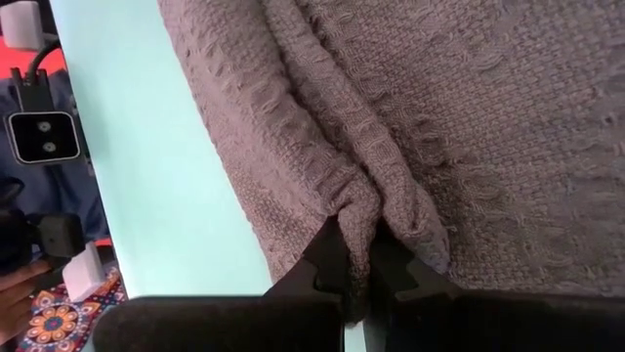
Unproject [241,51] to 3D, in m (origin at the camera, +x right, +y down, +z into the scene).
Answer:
(-0.026, -0.045, 0.112)

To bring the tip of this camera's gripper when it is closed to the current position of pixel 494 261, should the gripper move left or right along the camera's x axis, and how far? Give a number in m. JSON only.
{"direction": "right", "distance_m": 0.050}

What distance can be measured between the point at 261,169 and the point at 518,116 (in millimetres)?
86

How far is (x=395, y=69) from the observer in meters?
0.110

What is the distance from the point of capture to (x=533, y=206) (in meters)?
0.095

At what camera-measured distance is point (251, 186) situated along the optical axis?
0.131m

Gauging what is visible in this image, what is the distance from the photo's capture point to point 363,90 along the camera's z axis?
11.6 cm

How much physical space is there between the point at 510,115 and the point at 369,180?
4.6 centimetres

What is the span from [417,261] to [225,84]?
0.286 ft

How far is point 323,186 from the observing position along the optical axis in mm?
103

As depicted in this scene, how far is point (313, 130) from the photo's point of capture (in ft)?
0.363

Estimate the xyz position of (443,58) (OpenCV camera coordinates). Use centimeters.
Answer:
(4.2, -3.8, 10.1)

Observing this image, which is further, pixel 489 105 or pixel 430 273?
pixel 489 105

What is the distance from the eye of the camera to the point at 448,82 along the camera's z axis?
4.01 inches

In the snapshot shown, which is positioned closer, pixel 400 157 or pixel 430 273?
pixel 430 273

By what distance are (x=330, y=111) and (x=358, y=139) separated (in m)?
0.015

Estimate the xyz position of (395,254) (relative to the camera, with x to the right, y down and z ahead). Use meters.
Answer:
(0.020, 0.019, 0.076)

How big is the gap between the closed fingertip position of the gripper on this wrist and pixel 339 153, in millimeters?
27

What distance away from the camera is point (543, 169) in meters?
0.091

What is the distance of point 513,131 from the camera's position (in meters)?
0.093

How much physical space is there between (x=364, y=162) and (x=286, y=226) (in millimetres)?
41

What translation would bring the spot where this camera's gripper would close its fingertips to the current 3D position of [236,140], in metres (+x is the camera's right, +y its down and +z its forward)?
(-0.041, -0.033, 0.015)

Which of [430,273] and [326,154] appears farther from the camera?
[326,154]
